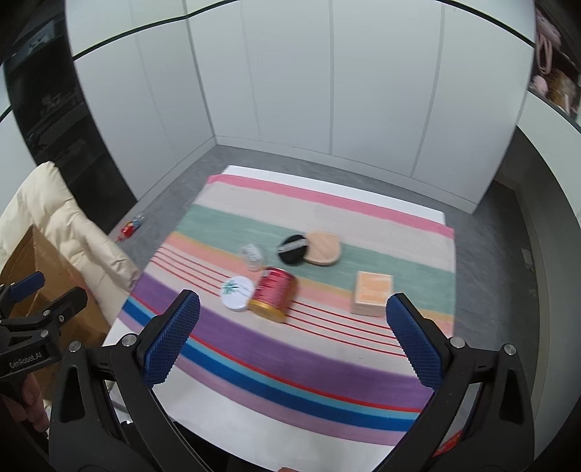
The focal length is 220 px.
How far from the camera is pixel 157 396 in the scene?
22.6cm

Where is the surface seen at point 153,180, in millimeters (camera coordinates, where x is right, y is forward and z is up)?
(-852, 1172, 300)

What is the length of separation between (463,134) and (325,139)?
2.411 feet

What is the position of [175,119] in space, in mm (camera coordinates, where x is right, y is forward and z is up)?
(-724, 1144, 686)

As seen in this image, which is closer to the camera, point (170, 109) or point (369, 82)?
point (369, 82)

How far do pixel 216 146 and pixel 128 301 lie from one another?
1457 mm

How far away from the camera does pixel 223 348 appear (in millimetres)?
283

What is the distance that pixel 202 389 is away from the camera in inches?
9.51

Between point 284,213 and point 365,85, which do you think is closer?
point 284,213

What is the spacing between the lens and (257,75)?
1003 mm

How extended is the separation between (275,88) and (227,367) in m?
1.22

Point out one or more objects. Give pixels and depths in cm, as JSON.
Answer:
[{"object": "tan puff", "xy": [322, 248], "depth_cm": 36.2}, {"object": "striped cloth", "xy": [290, 366], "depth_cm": 26.4}]

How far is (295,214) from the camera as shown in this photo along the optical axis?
0.44 m

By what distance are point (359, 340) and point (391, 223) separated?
23.4cm

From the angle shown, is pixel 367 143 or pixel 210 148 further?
pixel 210 148

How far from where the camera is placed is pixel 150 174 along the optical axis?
113.6 centimetres

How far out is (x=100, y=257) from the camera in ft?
1.10

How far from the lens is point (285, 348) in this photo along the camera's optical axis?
0.28 m
